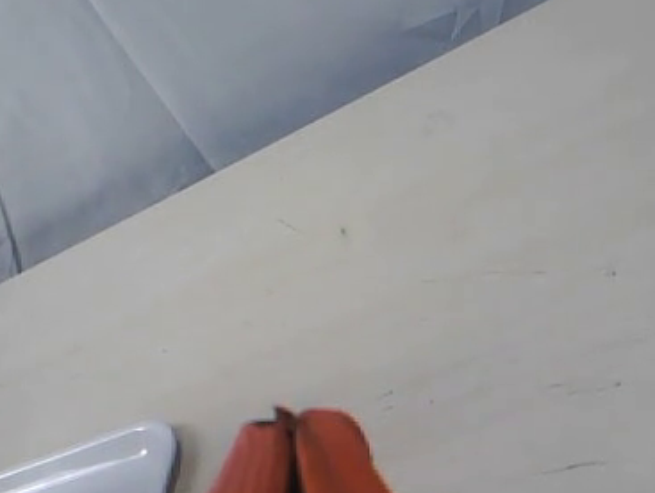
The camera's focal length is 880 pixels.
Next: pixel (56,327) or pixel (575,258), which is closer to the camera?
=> pixel (575,258)
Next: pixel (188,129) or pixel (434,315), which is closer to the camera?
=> pixel (434,315)
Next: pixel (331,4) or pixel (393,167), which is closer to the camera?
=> pixel (393,167)
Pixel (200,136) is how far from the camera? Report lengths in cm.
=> 75.0
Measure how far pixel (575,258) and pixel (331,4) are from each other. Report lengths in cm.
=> 35.5
